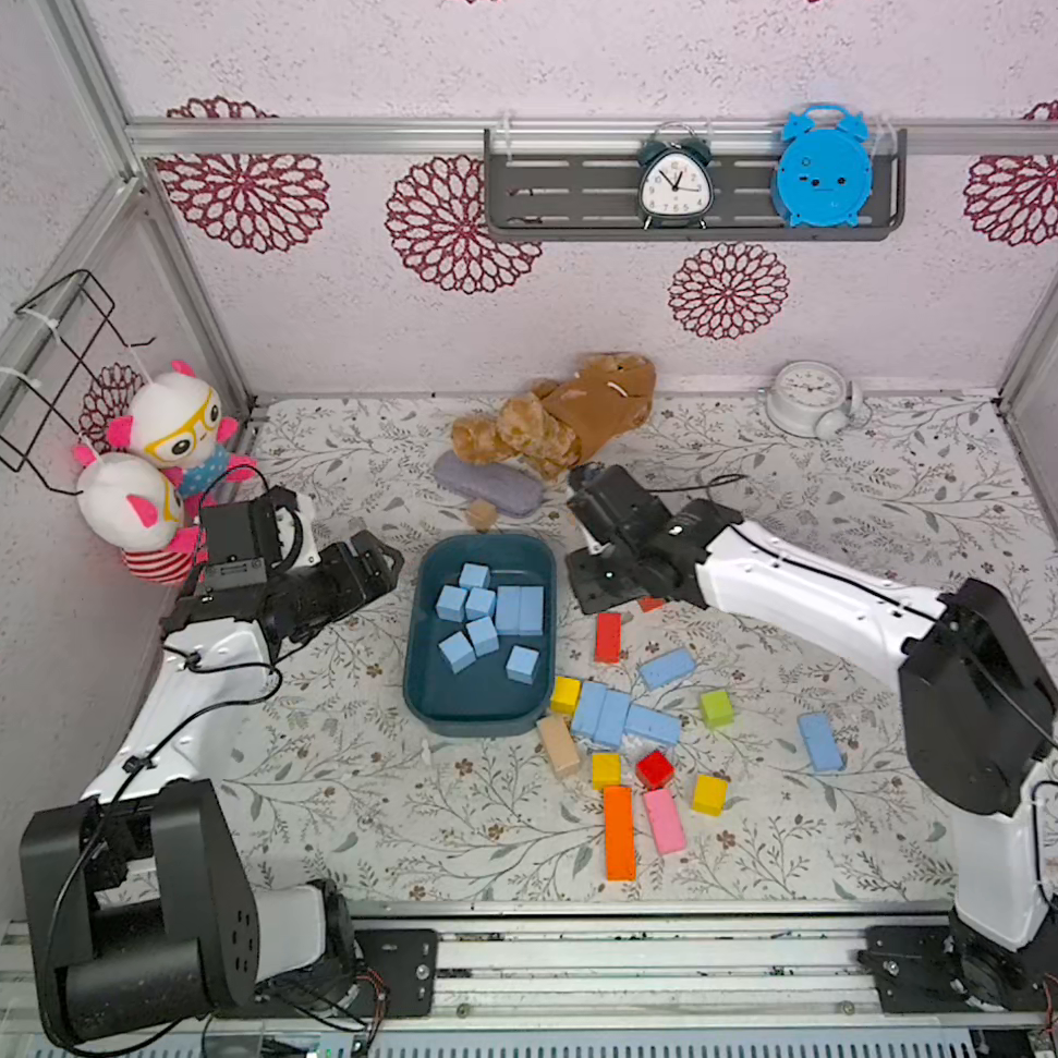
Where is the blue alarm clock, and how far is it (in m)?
(825, 160), 0.917 m
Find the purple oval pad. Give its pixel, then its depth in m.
(518, 490), 1.091 m
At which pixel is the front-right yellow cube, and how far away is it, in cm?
(709, 792), 84.9 cm
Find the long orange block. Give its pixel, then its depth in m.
(622, 860), 0.813 m
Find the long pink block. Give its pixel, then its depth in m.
(670, 837), 0.833 m
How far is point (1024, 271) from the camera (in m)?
1.119
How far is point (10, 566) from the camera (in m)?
0.792
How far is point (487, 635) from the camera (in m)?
0.955
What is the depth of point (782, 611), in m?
0.600
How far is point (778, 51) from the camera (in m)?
0.892
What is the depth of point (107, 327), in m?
0.867
